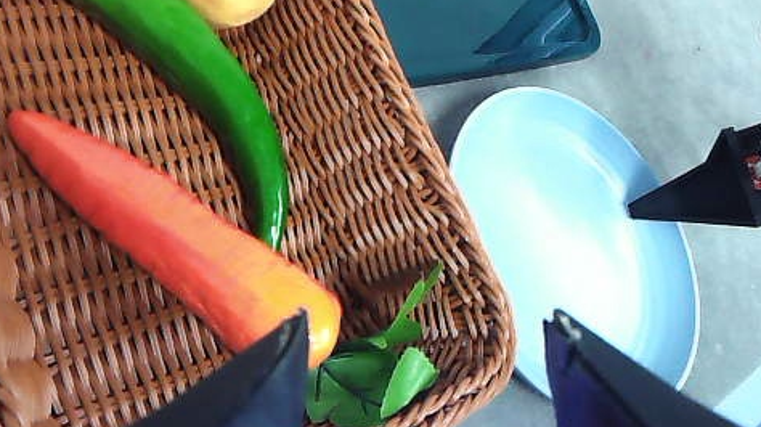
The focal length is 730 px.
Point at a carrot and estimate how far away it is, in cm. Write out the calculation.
Pixel: (169, 233)
Edge pixels: (10, 131), (329, 352)
Apparent size = √((329 - 10)² + (352 - 131)²) = 388 px
Physical size ≈ 13.9 cm
Depth = focal length × physical size / apparent size = 730 × 13.9 / 388 = 26.2 cm
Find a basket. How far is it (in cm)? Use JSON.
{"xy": [387, 172], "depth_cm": 32.8}
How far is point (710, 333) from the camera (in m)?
0.505
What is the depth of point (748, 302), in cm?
55.2
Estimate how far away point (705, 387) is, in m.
0.477
